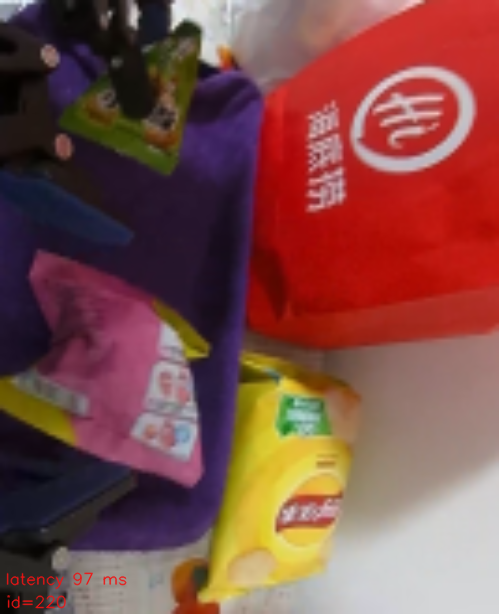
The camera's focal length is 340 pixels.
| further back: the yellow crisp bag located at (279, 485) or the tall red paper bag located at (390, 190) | yellow crisp bag |
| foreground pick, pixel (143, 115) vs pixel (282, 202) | pixel (143, 115) |
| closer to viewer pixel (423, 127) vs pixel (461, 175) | pixel (461, 175) |
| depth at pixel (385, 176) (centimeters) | 17 |
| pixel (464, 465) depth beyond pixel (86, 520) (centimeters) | 14 |
